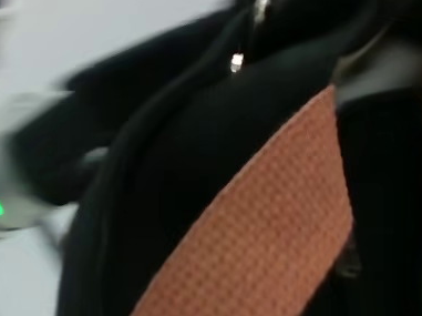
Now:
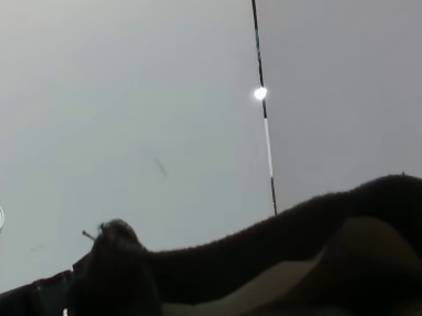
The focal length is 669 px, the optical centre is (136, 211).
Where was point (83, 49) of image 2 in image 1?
out of view
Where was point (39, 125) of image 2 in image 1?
out of view
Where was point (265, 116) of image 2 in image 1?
out of view
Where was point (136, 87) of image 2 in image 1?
out of view
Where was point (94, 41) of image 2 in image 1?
out of view
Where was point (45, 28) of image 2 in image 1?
out of view
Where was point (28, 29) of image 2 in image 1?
out of view
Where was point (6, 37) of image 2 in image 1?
out of view
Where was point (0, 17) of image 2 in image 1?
out of view
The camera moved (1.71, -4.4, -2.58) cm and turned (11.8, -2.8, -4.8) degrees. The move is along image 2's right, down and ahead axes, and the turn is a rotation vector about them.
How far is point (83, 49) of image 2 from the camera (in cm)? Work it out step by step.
Match in image 1: out of view, so can't triangulate
Depth ≈ 84.9 cm
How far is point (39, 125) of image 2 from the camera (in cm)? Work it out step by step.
Match in image 1: out of view, so can't triangulate
Depth ≈ 81.6 cm
